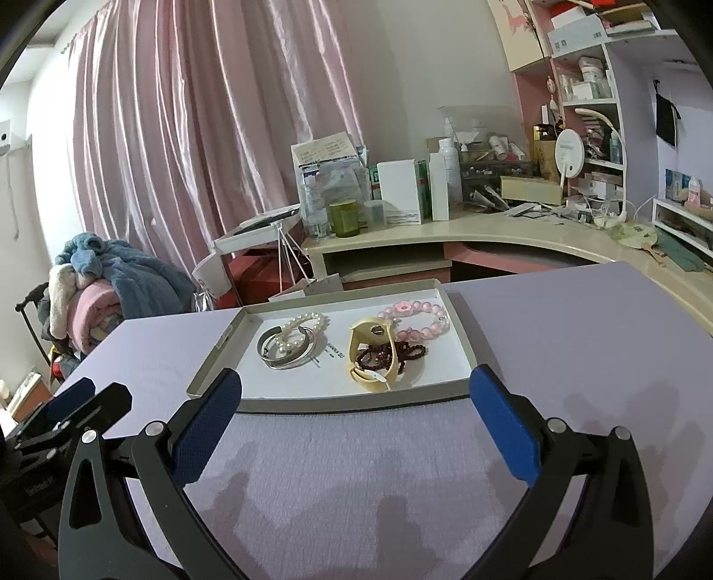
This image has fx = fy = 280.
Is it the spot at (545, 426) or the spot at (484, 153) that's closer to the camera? the spot at (545, 426)
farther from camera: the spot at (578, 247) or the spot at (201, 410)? the spot at (578, 247)
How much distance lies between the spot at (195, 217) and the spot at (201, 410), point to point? 119.7cm
